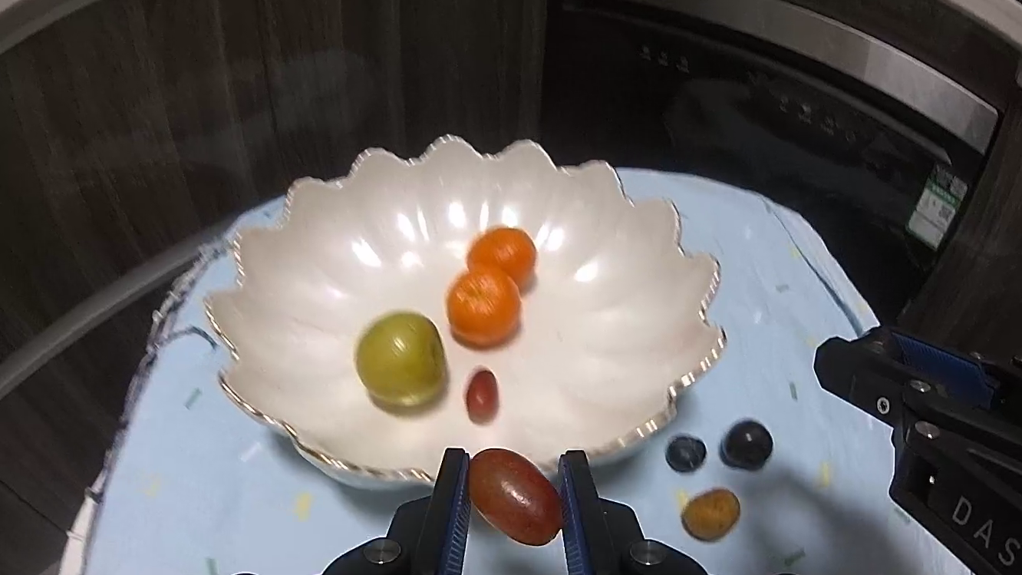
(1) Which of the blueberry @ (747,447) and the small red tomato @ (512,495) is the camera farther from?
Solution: blueberry
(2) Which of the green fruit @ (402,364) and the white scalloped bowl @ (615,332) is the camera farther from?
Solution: white scalloped bowl
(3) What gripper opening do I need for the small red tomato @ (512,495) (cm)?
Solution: 1.8
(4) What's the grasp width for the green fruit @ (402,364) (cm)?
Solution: 4.6
